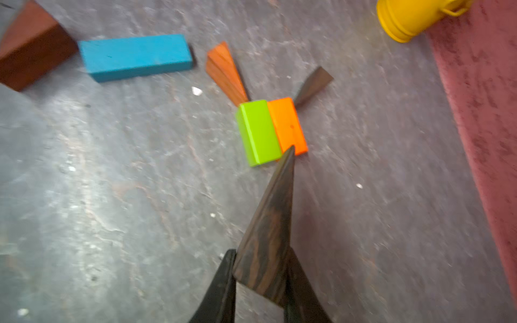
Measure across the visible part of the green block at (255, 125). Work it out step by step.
Actual span: about 6.0 cm
Edges: (249, 102), (266, 162)
Span in pixels = sqrt((266 - 249)^2 + (162 - 102)^2) = 62 px
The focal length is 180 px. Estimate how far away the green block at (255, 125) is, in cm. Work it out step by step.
Distance from the camera = focal length * actual span / span in pixels = 180 * 6.0 / 62 = 17.4 cm
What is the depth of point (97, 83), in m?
0.171
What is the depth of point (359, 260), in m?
0.237
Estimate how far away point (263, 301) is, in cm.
19.2
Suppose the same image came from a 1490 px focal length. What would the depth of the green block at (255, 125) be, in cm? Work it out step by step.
Distance from the camera = focal length * actual span / span in pixels = 1490 * 6.0 / 62 = 144.2 cm
